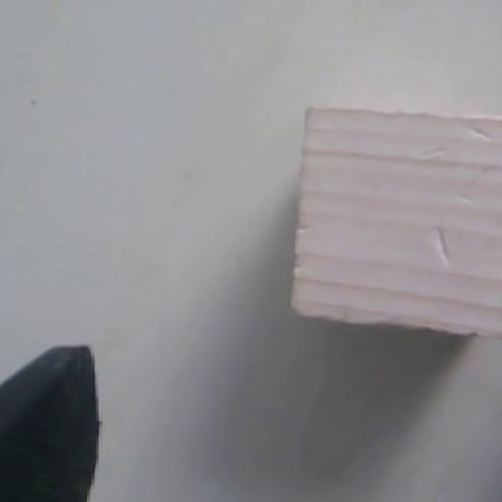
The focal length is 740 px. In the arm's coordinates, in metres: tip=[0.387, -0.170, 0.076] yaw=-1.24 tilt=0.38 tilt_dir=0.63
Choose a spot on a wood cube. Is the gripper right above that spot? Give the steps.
Wood cube: at (409, 225)
Going straight down, the gripper lands at: (355, 318)
Offset right in the picture ≈ 0.015 m
Offset up in the picture ≈ 0.029 m
Picture right, in the arm's axes = (cos(yaw), sin(yaw)) = (cos(-1.24), sin(-1.24)) = (0.325, -0.946)
Picture up, in the arm's axes = (-sin(yaw), cos(yaw)) = (0.946, 0.325)
Move = offset right × picture right + offset up × picture up = 0.015 × (0.325, -0.946) + 0.029 × (0.946, 0.325) = (0.032, -0.005) m
Target = tip + move = (0.387, -0.170) + (0.032, -0.005) = (0.419, -0.175) m
Distance to move = √(0.032² + (-0.005)²) = 0.032 m
Lined up (within 0.02 m)? 0.032 ≥ 0.02, so no
